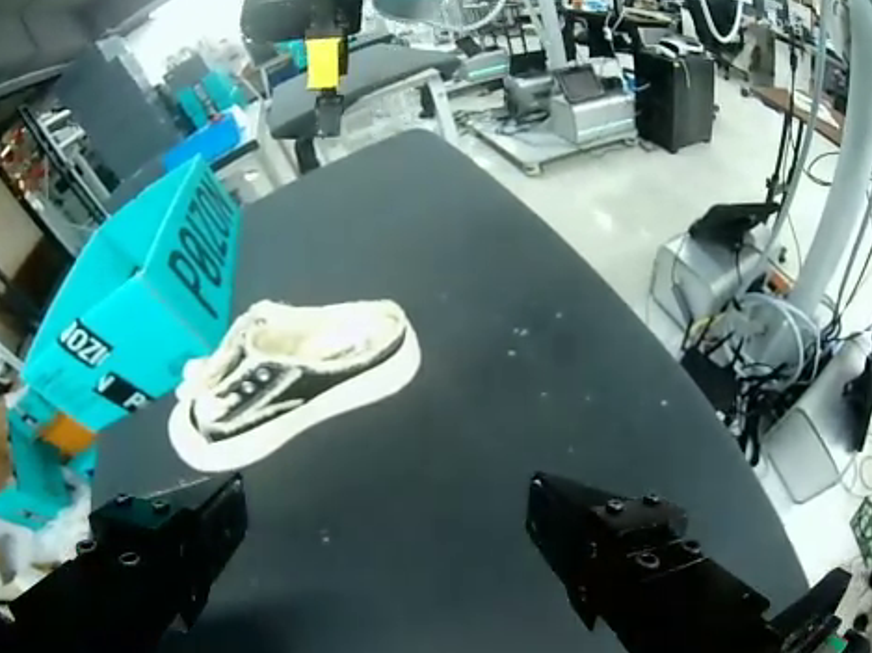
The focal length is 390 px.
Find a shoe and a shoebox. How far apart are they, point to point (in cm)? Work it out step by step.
Shoe: pixel (289, 369), depth ~ 28.7 cm
Shoebox: pixel (144, 300), depth ~ 35.5 cm
Difference in the image plane ~ 19.3 cm
Depth difference = 35.5 - 28.7 = 6.8 cm
Straight-line distance = sqrt(difference in the image plane**2 + depth difference**2) = sqrt(19.3**2 + 6.8**2) = 20.5 cm
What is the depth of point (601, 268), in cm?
122.6
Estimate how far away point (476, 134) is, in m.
2.060
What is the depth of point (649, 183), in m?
1.411
